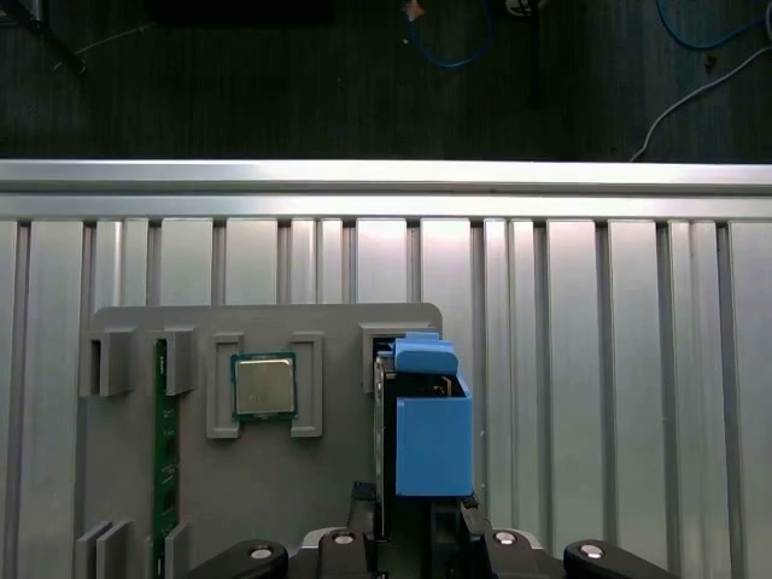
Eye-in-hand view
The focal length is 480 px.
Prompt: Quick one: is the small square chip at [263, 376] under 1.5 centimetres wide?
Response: no

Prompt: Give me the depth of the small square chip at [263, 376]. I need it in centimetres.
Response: It's roughly 26.5 centimetres from the lens.

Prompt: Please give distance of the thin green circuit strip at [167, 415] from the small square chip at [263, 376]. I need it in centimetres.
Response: Somewhere around 5.5 centimetres.

